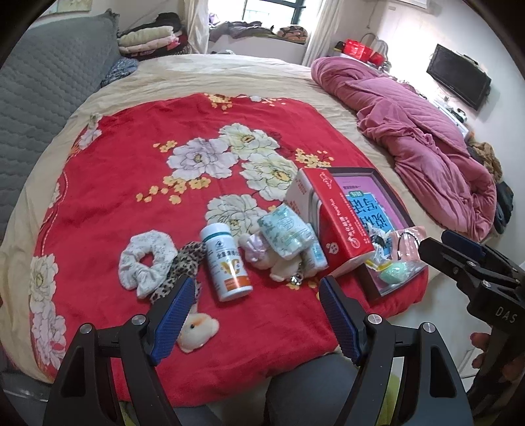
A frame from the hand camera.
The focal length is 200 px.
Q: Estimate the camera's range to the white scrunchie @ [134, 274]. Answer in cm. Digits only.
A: 23.8
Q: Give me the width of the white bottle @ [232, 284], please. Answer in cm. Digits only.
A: 4.6
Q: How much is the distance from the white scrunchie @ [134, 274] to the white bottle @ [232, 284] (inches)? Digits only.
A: 5.5
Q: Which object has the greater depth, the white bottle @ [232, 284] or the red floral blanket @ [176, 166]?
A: red floral blanket
